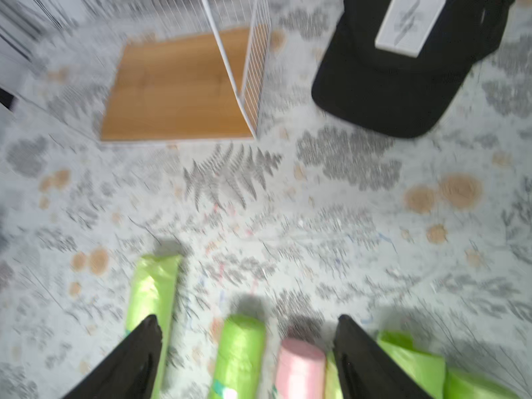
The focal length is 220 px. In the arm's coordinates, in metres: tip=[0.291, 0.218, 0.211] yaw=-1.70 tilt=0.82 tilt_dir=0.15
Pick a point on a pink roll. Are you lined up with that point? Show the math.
Pink roll: pixel (300, 377)
Going straight down, the gripper lands at: (293, 295)
Error right in the picture ≈ 0.007 m
Error up in the picture ≈ -0.067 m
Picture right, in the arm's axes = (cos(yaw), sin(yaw)) = (cos(-1.70), sin(-1.70)) = (-0.129, -0.992)
Picture up, in the arm's axes = (-sin(yaw), cos(yaw)) = (0.992, -0.129)
Move = error right × picture right + error up × picture up = 0.007 × (-0.129, -0.992) + (-0.067) × (0.992, -0.129) = (-0.067, 0.002) m
Goal = tip + move = (0.291, 0.218) + (-0.067, 0.002) = (0.224, 0.220) m
Distance to move = √((-0.067)² + 0.002²) = 0.067 m
Lined up (within 0.02 m)? 0.067 ≥ 0.02, so no
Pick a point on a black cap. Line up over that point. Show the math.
Black cap: pixel (391, 92)
Going straight down, the gripper lands at: (293, 295)
Error right in the picture ≈ 0.134 m
Error up in the picture ≈ 0.224 m
Picture right, in the arm's axes = (cos(yaw), sin(yaw)) = (cos(-1.70), sin(-1.70)) = (-0.129, -0.992)
Picture up, in the arm's axes = (-sin(yaw), cos(yaw)) = (0.992, -0.129)
Move = error right × picture right + error up × picture up = 0.134 × (-0.129, -0.992) + 0.224 × (0.992, -0.129) = (0.205, -0.162) m
Goal = tip + move = (0.291, 0.218) + (0.205, -0.162) = (0.496, 0.056) m
Distance to move = √(0.205² + (-0.162)²) = 0.261 m
Lined up before moving (within 0.02 m)? 0.261 ≥ 0.02, so no
